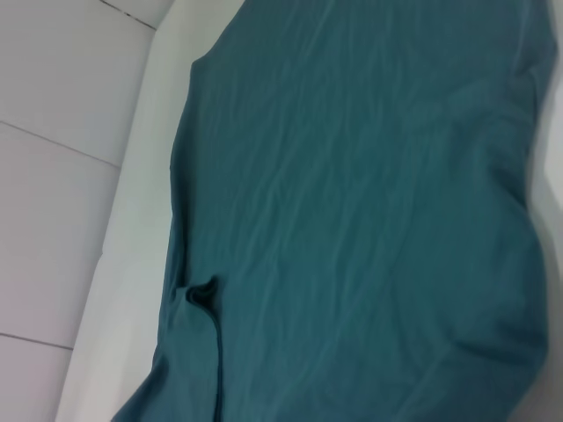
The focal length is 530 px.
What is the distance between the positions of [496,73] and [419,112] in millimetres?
55

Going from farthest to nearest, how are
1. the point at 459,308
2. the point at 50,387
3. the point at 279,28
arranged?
1. the point at 50,387
2. the point at 279,28
3. the point at 459,308

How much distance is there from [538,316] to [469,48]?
0.17 meters

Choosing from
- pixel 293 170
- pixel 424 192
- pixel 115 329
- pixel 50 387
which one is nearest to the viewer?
pixel 424 192

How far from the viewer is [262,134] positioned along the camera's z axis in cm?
54.2

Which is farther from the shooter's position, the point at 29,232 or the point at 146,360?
the point at 29,232

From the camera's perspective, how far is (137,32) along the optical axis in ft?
4.19

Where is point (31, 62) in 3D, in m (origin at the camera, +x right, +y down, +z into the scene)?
(-0.515, -0.304, 1.087)

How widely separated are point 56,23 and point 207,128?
2.153 feet

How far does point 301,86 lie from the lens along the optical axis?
1.645ft

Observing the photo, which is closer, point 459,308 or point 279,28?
point 459,308

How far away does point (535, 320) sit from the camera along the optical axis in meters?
0.24

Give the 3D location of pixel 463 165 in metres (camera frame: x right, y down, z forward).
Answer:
(0.096, -0.026, 0.293)

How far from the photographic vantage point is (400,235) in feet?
1.03

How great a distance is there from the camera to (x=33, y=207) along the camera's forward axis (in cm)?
100.3

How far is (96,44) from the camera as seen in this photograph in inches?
47.13

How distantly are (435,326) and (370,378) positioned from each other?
51mm

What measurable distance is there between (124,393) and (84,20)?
882mm

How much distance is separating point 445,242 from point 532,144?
6.6cm

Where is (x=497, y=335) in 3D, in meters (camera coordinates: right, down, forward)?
(0.096, 0.056, 0.245)

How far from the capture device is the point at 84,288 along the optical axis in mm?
1017

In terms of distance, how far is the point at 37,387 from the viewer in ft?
3.02

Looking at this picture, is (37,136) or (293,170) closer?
(293,170)
